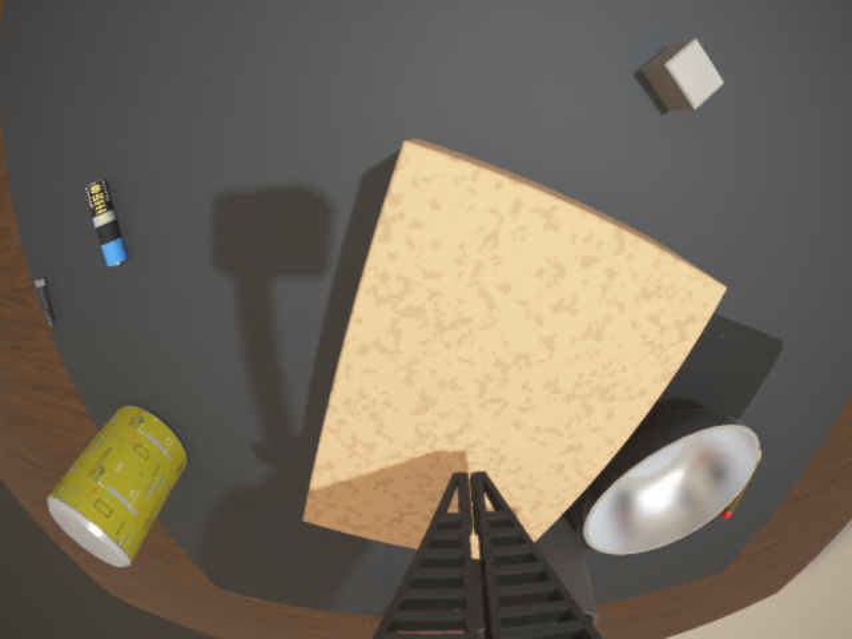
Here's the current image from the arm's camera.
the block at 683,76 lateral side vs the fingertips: right
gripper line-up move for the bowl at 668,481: right by 17.5 cm; down by 12.0 cm
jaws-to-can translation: left by 21.7 cm; down by 7.3 cm; forward by 2.0 cm
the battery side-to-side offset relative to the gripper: left by 19.8 cm
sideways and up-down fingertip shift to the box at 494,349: right by 0.7 cm; up by 4.2 cm
